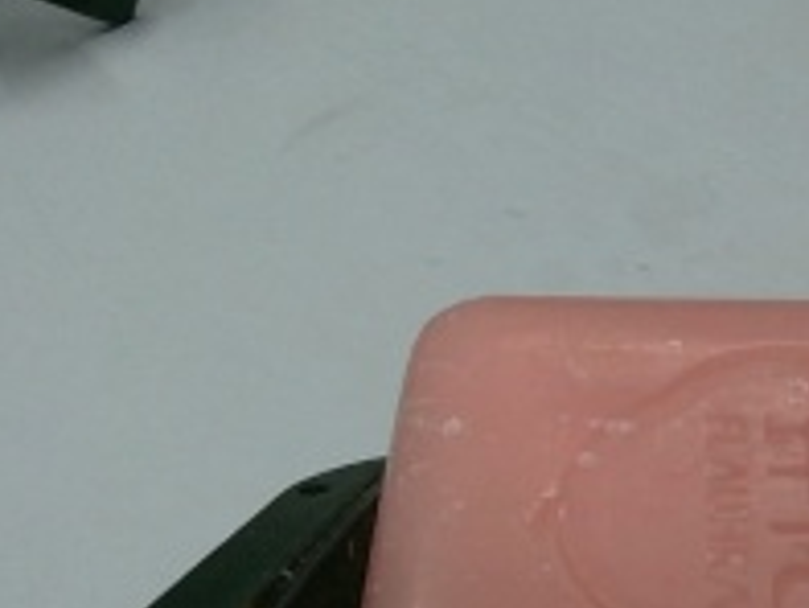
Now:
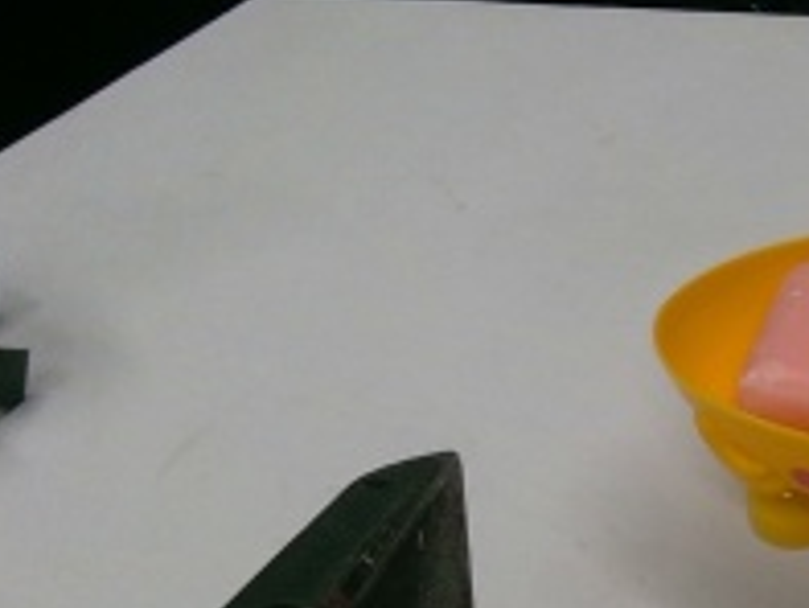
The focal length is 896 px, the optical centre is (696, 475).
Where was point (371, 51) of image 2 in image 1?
out of view
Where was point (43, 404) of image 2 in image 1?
[156, 29]
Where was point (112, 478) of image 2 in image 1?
[228, 134]
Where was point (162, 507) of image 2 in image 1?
[286, 182]
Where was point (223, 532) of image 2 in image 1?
[362, 229]
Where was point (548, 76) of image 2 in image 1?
out of view
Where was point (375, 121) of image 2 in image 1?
out of view
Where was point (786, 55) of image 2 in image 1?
out of view
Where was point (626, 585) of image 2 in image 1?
out of view
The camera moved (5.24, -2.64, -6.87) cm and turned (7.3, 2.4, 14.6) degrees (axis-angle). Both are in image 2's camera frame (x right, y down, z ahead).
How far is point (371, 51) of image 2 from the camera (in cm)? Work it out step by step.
Match in image 1: out of view, so can't triangulate
Estimated depth ≈ 49.7 cm
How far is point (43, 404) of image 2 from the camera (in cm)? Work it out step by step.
Match in image 1: (156, 29)
Lens distortion: too large to triangulate
Estimated depth ≈ 34.0 cm
